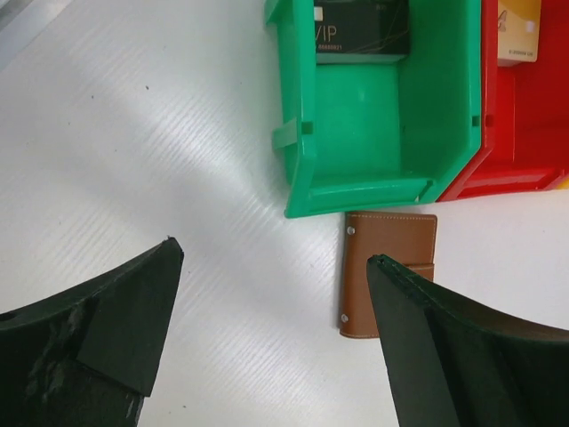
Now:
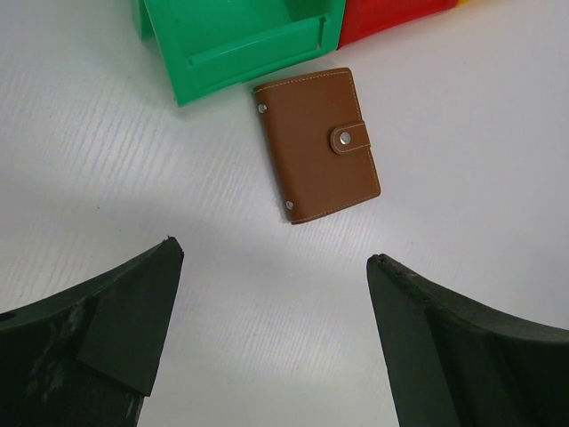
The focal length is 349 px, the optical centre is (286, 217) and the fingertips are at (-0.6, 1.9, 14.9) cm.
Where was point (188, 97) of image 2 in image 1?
[296, 214]
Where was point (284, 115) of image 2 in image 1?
[368, 241]
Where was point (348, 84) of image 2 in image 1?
[431, 229]
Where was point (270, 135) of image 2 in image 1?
[349, 255]
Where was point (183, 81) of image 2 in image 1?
[298, 203]
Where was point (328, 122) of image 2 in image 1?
[403, 257]
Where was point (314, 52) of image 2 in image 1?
[412, 202]
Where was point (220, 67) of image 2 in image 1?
[331, 200]
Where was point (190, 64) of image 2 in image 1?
[310, 194]
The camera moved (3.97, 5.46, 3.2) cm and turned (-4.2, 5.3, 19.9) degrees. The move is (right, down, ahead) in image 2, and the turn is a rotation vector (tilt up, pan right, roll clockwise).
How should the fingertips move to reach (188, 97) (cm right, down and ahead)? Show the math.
Match in image 1: (296, 214)
Lens distortion: small
Corrected for the turn = (296, 214) rotated by (4.2, -5.3, -19.9) degrees = (258, 191)
Shift in y = 191 − 97 = 94 px
Pixels from centre = 191 − 217 = -26 px
Depth = (focal length × move down − pixels from centre × move ahead) ÷ shift = (349 × 5.46 − (-26) × 3.2) ÷ 94 = (1905.54 − (-83.2)) ÷ 94 = 1988.74 ÷ 94 = 21.2 cm
Right of the camera = (x − centre x) × depth ÷ focal length = (188 − 286) × 21.2 ÷ 349 = -6.0 cm
Down from the camera = (y − centre y) × depth ÷ focal length = (97 − 217) × 21.2 ÷ 349 = -7.3 cm
From the fingertips = (right, down, depth) − fingertips = (-6.0, -7.3, 21.2) − (-0.6, 1.9, 14.9) = (-5.4, -9.2, 6.3) cm
Is that point where the fingertips would close? no
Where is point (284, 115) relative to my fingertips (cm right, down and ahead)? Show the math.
Match in image 1: (368, 241)
Lens distortion: small
Corrected for the turn = (368, 241) rotated by (4.2, -5.3, -19.9) degrees = (334, 192)
Shift in y = 192 − 115 = 77 px
Pixels from centre = 192 − 217 = -25 px
Depth = (focal length × move down − pixels from centre × move ahead) ÷ shift = (349 × 5.46 − (-25) × 3.2) ÷ 77 = (1905.54 − (-80)) ÷ 77 = 1985.54 ÷ 77 = 25.8 cm
Right of the camera = (x − centre x) × depth ÷ focal length = (284 − 286) × 25.8 ÷ 349 = -0.1 cm
Down from the camera = (y − centre y) × depth ÷ focal length = (115 − 217) × 25.8 ÷ 349 = -7.5 cm
From the fingertips = (right, down, depth) − fingertips = (-0.1, -7.5, 25.8) − (-0.6, 1.9, 14.9) = (0.5, -9.4, 10.9) cm
Is that point where the fingertips would close? no
